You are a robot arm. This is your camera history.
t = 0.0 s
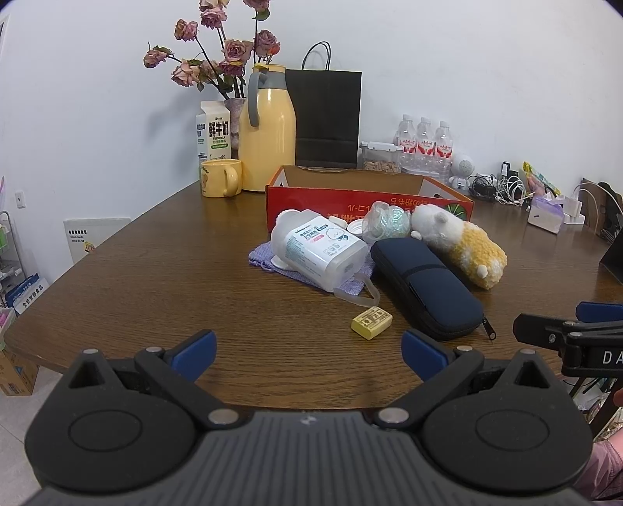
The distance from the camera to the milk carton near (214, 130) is 26.3 inches.
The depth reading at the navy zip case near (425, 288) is 9.8 inches.
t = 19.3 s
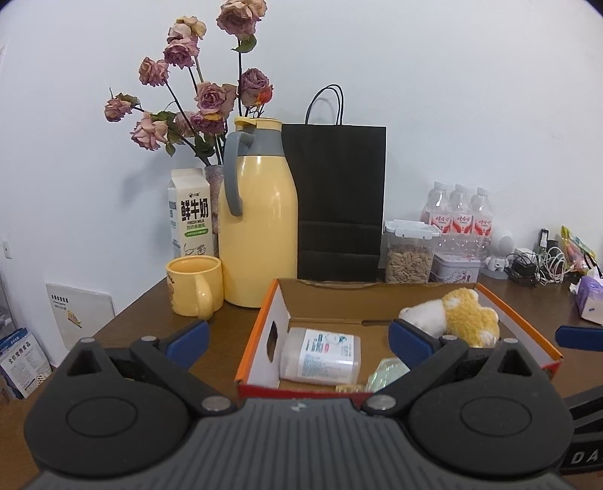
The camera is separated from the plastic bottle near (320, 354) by 10.9 inches.
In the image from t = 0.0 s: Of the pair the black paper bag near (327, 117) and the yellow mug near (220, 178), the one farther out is the black paper bag.
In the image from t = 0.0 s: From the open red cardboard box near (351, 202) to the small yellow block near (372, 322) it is 8.7 inches.
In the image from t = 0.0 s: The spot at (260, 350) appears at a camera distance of 8.5 inches.
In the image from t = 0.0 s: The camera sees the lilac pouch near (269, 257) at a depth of 13.2 inches.
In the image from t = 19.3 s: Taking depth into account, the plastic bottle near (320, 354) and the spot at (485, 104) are 29.2 inches apart.
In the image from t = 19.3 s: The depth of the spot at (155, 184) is 26.9 inches.
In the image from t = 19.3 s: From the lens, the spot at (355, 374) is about 10.4 inches away.
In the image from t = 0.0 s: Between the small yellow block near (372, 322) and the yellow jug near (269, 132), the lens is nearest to the small yellow block.
